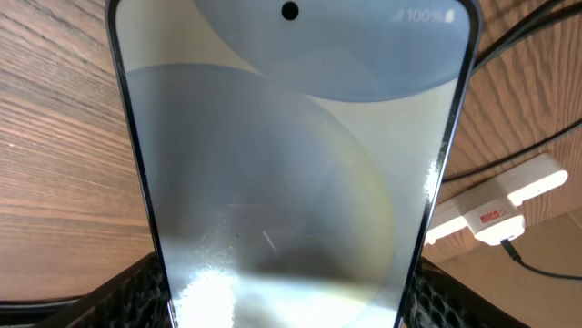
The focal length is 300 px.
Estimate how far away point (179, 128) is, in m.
0.069
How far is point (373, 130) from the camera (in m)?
0.068
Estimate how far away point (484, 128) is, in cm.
23.7
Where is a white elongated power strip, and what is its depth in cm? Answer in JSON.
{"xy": [538, 176], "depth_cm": 30.2}
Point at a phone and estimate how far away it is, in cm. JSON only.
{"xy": [292, 97], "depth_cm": 6.5}
